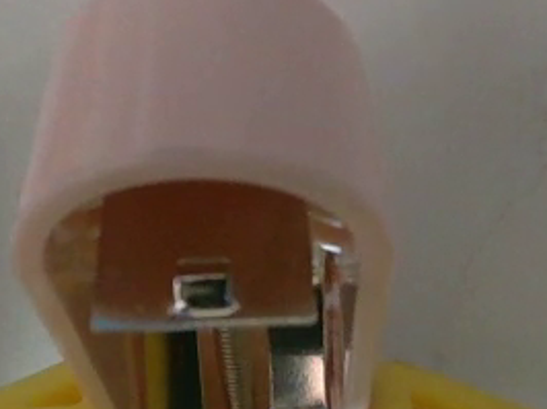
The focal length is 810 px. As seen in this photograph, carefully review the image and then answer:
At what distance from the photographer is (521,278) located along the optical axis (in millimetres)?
105

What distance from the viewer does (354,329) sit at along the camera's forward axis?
60 mm

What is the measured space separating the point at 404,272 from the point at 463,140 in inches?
0.75

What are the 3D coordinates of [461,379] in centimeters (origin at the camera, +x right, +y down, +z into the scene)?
(2.4, 2.2, 10.9)

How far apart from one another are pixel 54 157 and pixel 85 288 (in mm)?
12

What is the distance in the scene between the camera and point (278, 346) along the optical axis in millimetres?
73

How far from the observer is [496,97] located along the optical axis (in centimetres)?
10.2

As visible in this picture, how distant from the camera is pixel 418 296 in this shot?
0.109 metres

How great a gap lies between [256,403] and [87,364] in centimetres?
2.2

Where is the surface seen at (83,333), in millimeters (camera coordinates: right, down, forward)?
(-14, 9, 58)

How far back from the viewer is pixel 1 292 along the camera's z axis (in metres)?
0.123

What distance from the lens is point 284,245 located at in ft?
0.190

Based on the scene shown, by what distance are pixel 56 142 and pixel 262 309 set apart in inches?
0.72

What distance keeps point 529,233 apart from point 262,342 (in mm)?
47

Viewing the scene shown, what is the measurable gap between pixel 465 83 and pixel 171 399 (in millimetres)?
55

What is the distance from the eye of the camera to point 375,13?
0.104 meters

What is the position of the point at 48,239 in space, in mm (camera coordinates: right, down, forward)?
(-14, 2, 51)

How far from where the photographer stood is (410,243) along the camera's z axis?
10.8cm
